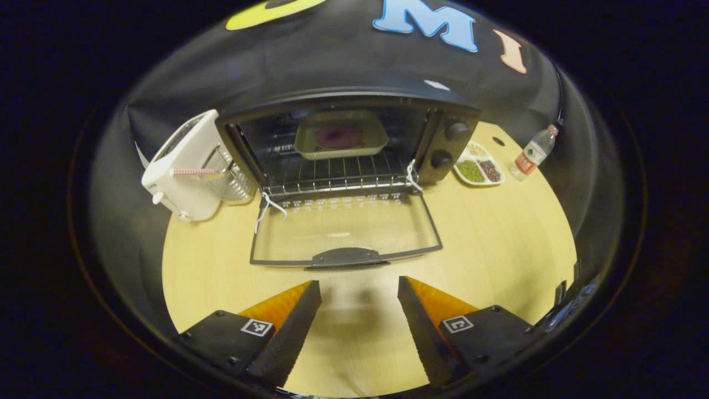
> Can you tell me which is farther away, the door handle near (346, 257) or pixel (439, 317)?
The door handle near (346, 257).
